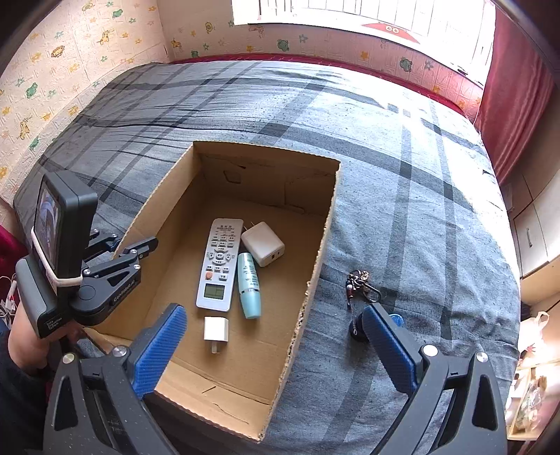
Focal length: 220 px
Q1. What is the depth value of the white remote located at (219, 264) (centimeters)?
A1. 28.2 centimeters

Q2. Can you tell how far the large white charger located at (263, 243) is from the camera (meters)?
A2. 0.286 meters

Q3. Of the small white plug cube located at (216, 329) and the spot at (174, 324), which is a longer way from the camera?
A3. the small white plug cube located at (216, 329)

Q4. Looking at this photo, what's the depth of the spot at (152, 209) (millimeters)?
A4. 236 millimeters

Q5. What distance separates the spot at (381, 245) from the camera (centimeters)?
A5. 30.6 centimeters

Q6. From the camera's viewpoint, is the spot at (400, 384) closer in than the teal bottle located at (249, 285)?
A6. yep

